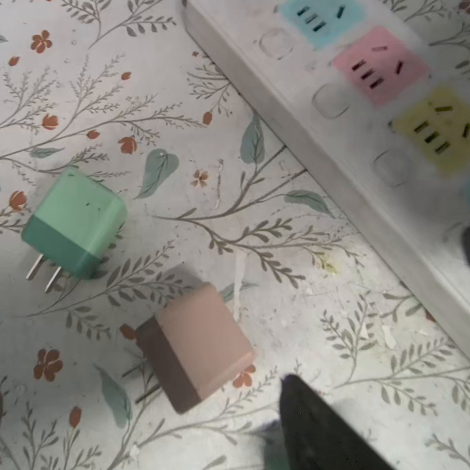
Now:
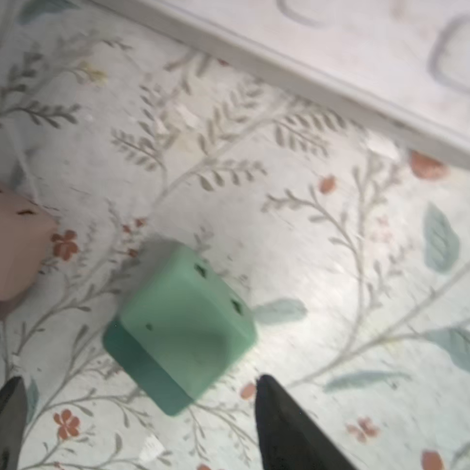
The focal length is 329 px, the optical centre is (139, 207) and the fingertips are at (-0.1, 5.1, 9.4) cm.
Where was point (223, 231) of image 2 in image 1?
[387, 442]
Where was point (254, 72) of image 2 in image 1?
[461, 342]
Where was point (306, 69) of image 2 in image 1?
out of view
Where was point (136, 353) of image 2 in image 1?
out of view
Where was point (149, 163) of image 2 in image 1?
[345, 352]
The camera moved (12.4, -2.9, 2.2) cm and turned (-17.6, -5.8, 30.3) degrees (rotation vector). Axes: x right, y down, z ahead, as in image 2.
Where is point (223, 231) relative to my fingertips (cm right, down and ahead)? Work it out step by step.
Match in image 1: (387, 442)
Lens distortion: small
Corrected for the turn = (387, 442) rotated by (17.6, 5.8, -30.3) degrees = (476, 177)
Shift in x = 476 - 223 = 253 px
Pixels from centre = 476 - 139 = 337 px
Depth = (focal length * move right - pixels from centre * move ahead) / shift = (329 * 12.4 - 337 * 2.2) / 253 = (4079.6 - 741.4) / 253 = 3338.2 / 253 = 13.2 cm
Right of the camera = (x - centre x) * depth / focal length = (223 - 139) * 13.2 / 329 = 3.4 cm
Down from the camera = (y - centre y) * depth / focal length = (231 - 207) * 13.2 / 329 = 1.0 cm
Offset = (right, down, depth) - fingertips = (3.4, 1.0, 13.2) - (-0.1, 5.1, 9.4) = (3.5, -4.1, 3.8) cm
Would the fingertips close on that exact spot? no
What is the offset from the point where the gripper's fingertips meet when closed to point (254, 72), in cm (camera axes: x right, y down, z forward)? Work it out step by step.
Match in image 1: (461, 342)
Lens distortion: small
Corrected for the turn = (461, 342) rotated by (17.6, 5.8, -30.3) degrees = (535, 41)
Shift in x = 535 - 254 = 281 px
Pixels from centre = 535 - 139 = 396 px
Depth = (focal length * move right - pixels from centre * move ahead) / shift = (329 * 12.4 - 396 * 2.2) / 281 = (4079.6 - 871.2) / 281 = 3208.4 / 281 = 11.4 cm
Right of the camera ≈ 4.0 cm
Down from the camera ≈ -4.4 cm
Offset = (right, down, depth) - fingertips = (4.0, -4.4, 11.4) - (-0.1, 5.1, 9.4) = (4.1, -9.5, 2.0) cm
Would the fingertips close on that exact spot? no
